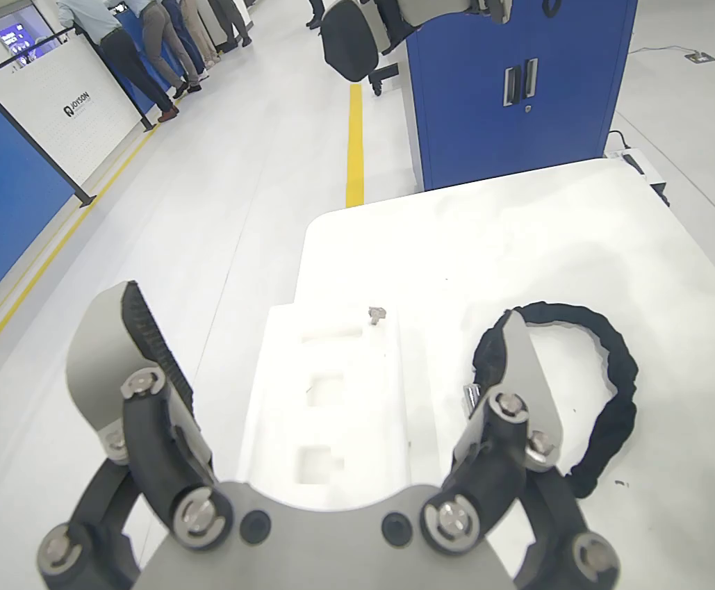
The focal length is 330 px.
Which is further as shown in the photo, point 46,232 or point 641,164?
point 46,232

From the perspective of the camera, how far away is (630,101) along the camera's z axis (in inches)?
67.08

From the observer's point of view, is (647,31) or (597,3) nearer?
(597,3)

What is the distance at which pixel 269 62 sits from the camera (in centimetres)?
396.9

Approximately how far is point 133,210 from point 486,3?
9.667 feet

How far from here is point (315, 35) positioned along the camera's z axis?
13.617ft

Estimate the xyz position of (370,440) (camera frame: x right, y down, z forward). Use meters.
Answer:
(0.014, 0.166, 0.379)

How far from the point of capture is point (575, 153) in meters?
1.187

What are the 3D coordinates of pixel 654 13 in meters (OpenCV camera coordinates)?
(2.114, -1.984, 2.233)

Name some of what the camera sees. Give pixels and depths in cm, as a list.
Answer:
- blue cabinet (522, 59): 95.7 cm

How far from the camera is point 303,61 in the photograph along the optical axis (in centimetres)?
354.4

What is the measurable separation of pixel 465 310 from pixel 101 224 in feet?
9.989

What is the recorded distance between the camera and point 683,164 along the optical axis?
1365 mm

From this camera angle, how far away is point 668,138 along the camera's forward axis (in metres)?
1.478

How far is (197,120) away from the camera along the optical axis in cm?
339.8

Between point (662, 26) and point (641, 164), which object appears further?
point (662, 26)

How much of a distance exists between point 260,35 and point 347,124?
4.412m

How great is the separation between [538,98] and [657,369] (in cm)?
98.6
